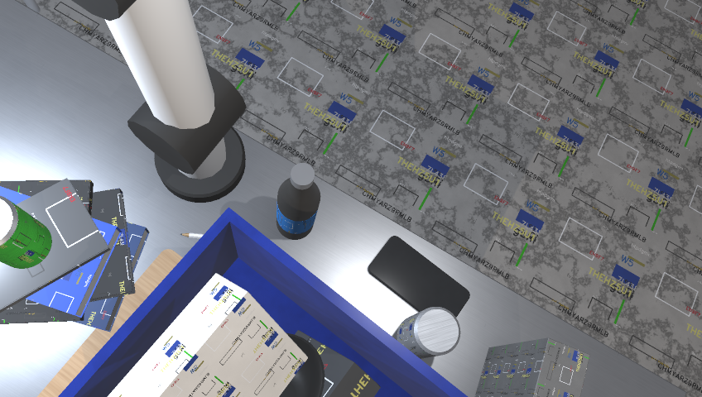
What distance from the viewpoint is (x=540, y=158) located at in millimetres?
1851

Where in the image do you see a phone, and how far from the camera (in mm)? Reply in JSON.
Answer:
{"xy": [416, 278], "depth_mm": 954}

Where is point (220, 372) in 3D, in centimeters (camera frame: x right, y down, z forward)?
(-13.8, 18.4, 63.3)

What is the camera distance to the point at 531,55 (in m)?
1.958

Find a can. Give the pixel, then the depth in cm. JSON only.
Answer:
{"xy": [430, 332], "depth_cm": 81.7}

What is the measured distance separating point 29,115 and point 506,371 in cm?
83.1

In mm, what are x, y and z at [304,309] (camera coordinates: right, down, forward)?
(-72, 171, 917)

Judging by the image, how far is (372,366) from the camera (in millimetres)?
908

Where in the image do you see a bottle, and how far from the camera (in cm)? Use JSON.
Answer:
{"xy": [297, 203], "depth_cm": 79.9}

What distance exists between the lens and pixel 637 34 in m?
2.041

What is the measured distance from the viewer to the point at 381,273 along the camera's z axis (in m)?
0.949

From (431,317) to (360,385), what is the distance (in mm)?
140

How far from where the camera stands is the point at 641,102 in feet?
6.435

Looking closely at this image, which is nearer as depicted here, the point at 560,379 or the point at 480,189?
the point at 560,379

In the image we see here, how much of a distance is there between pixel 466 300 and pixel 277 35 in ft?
3.926

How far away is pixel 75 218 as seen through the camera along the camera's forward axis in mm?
809

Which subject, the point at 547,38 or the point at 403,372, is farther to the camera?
the point at 547,38

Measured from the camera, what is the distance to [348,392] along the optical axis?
0.749 m

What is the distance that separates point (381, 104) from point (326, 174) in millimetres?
288

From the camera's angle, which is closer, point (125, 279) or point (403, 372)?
point (403, 372)
